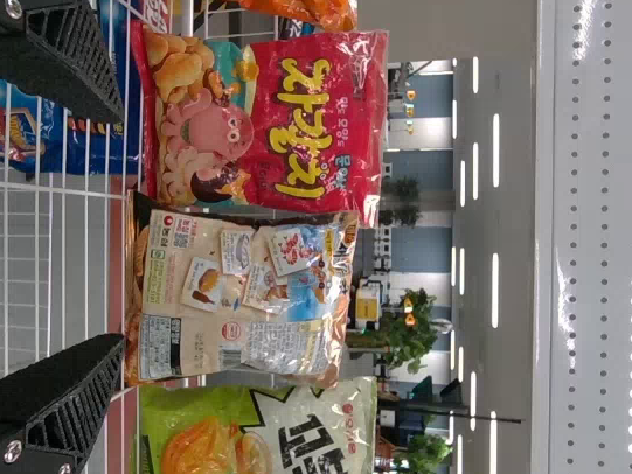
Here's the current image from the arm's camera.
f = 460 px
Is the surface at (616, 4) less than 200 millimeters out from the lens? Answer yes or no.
no
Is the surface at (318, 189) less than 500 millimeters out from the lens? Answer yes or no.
yes
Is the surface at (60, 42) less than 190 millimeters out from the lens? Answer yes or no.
yes
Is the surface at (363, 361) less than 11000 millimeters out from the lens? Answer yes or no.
yes
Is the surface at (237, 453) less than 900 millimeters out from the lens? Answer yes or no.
yes
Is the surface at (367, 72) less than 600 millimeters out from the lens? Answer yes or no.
yes
